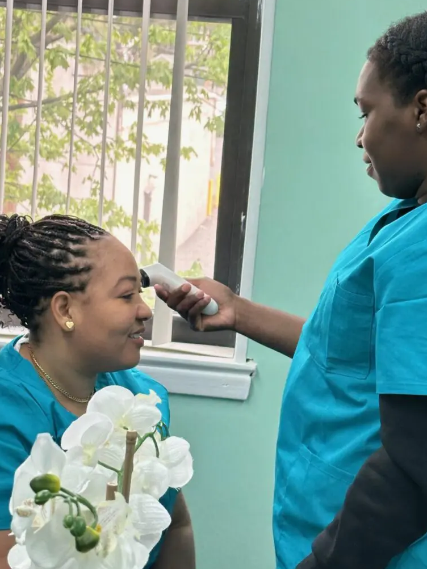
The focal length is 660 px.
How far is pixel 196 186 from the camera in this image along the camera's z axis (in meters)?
1.63

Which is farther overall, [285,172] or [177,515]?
[285,172]

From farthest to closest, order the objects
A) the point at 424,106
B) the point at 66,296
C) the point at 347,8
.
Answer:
the point at 347,8
the point at 66,296
the point at 424,106

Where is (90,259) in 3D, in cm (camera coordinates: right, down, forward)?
(-20, -4, 106)

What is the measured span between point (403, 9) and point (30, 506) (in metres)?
1.36

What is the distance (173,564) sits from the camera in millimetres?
1131

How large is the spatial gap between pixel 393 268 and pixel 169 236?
0.90 meters

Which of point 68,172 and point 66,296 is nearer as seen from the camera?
point 66,296

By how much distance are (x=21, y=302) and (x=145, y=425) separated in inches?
23.5

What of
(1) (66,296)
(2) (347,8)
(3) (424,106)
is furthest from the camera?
(2) (347,8)

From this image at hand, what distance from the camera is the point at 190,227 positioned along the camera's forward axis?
64.8 inches

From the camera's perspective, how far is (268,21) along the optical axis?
4.74ft

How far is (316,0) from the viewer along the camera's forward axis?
1438mm

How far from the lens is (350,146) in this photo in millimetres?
1463

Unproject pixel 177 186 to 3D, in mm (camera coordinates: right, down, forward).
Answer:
(-85, -233, 1554)

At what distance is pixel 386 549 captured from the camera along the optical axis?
712 mm

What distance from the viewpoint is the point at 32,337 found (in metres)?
1.08

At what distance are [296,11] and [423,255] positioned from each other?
0.93 meters

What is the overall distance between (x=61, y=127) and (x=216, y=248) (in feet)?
1.57

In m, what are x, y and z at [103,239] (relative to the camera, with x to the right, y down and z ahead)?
(-0.18, -0.07, 1.08)

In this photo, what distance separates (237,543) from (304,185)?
87cm

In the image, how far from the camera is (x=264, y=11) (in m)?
1.45

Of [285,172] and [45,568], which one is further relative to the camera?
[285,172]
